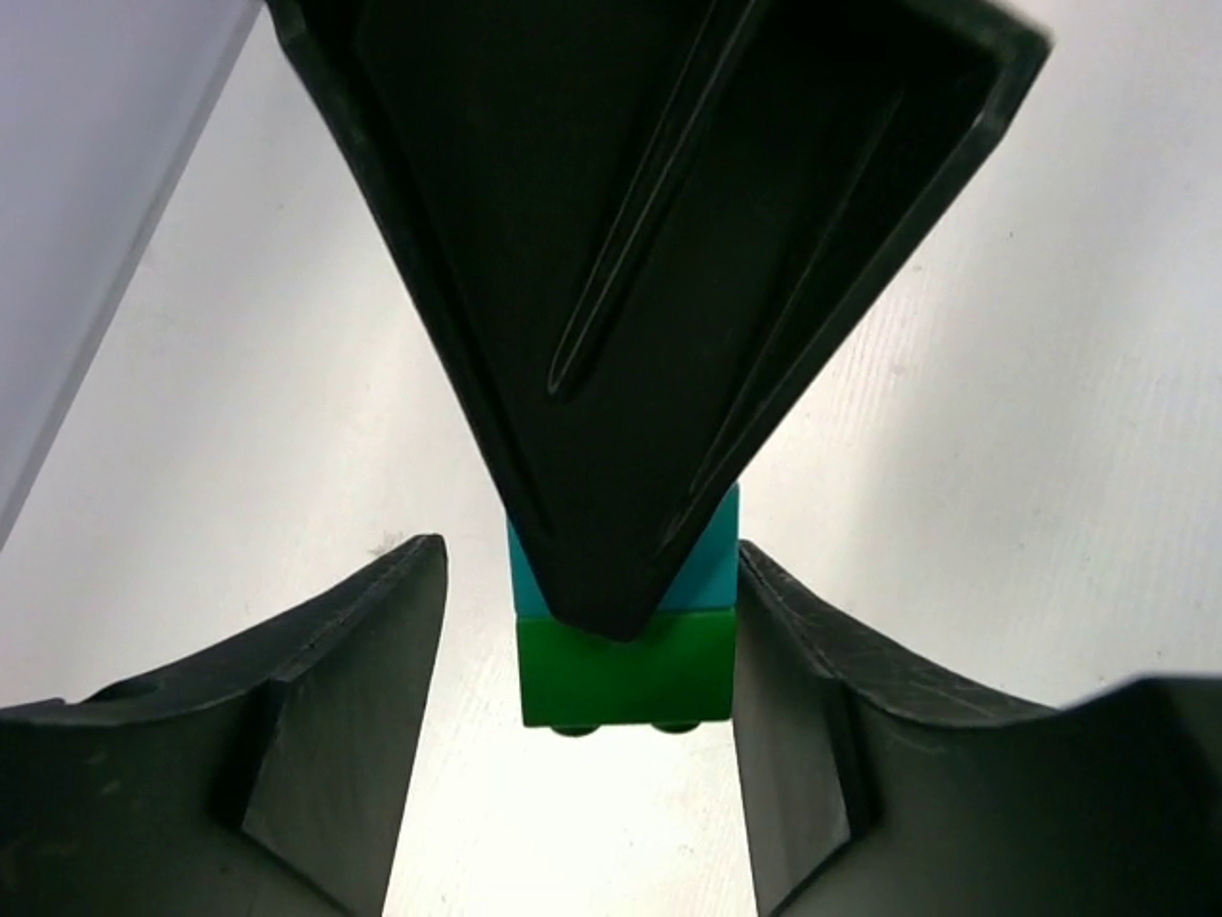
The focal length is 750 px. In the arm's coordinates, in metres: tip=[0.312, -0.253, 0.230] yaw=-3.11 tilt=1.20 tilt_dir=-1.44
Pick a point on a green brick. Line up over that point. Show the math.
Green brick: at (627, 665)
Where the gripper would land: (705, 639)
Gap right in the image ~ 0.016 m (measured in the arm's xy plane; from this camera angle, the point appears left of the landing spot)
Gap up in the image ~ -0.023 m
Image right, in the arm's axes = (cos(yaw), sin(yaw)) = (cos(-3.11), sin(-3.11)) = (-1.000, -0.032)
Image up, in the arm's axes = (-sin(yaw), cos(yaw)) = (0.032, -1.000)
Move = gap right * image right + gap up * image up = 0.016 * (-1.000, -0.032) + (-0.023) * (0.032, -1.000) = (-0.017, 0.022) m
Target = tip + move = (0.312, -0.253) + (-0.017, 0.022) = (0.295, -0.231) m
Distance to move = sqrt((-0.017)**2 + 0.022**2) = 0.028 m
Lined up before moving (within 0.02 m)? 0.028 >= 0.02, so no
